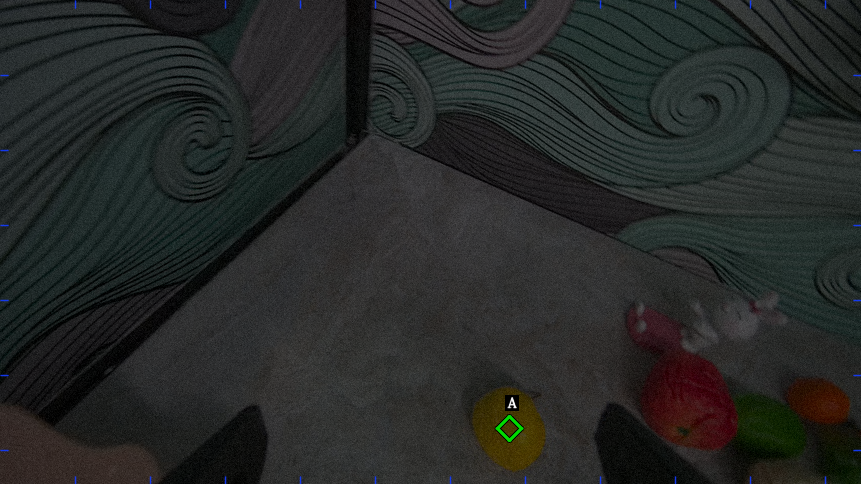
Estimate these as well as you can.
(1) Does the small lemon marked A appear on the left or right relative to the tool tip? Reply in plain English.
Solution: The side of the gripper that the small lemon marked A is on is the right.
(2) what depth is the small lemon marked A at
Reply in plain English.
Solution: The small lemon marked A appears at a camera distance of 260 millimeters.
